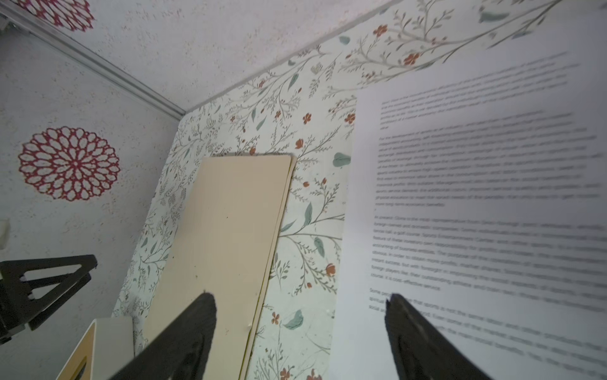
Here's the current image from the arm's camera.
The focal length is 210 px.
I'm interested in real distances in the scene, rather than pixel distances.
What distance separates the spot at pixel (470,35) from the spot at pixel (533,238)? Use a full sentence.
The actual distance between the spot at pixel (470,35) and the spot at pixel (533,238) is close to 193 millimeters.
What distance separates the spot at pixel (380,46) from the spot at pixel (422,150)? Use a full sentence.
The actual distance between the spot at pixel (380,46) and the spot at pixel (422,150) is close to 160 millimeters.
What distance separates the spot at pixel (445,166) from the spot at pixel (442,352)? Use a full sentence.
The actual distance between the spot at pixel (445,166) and the spot at pixel (442,352) is close to 170 millimeters.
